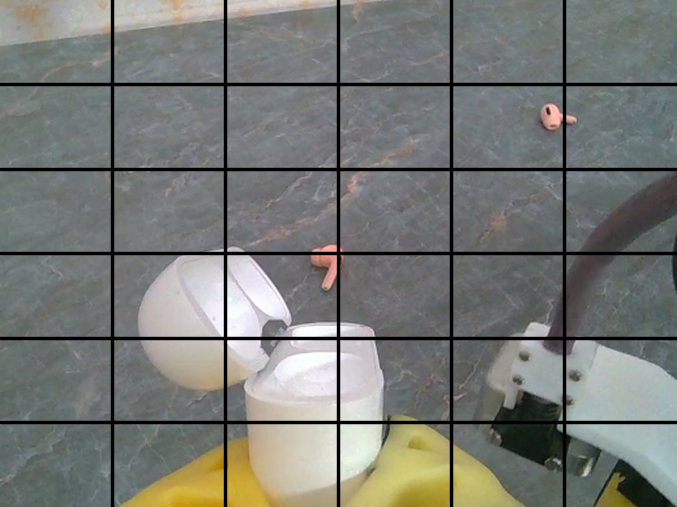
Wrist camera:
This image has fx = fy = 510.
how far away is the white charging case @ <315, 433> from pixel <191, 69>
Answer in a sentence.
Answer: The distance separating pixel <191, 69> and the white charging case @ <315, 433> is roughly 48.5 cm.
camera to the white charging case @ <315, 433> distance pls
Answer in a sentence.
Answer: In camera coordinates, the white charging case @ <315, 433> has a depth of 6.9 cm.
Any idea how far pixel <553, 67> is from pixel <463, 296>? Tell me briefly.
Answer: Straight-line distance, pixel <553, 67> to pixel <463, 296>: 31.4 cm.
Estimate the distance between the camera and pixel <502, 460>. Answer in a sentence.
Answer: In camera coordinates, pixel <502, 460> has a depth of 28.1 cm.
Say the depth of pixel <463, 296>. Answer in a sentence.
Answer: The image puts pixel <463, 296> at a depth of 34.8 cm.
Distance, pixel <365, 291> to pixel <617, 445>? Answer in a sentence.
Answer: The vector from pixel <365, 291> to pixel <617, 445> has a length of 20.7 cm.
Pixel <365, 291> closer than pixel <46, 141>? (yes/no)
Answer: Yes
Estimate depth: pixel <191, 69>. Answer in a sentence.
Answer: The depth of pixel <191, 69> is 48.8 cm.
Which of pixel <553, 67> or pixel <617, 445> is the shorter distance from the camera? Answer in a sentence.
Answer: Comparing pixel <553, 67> and pixel <617, 445>, the smaller distance from the camera belongs to pixel <617, 445>.
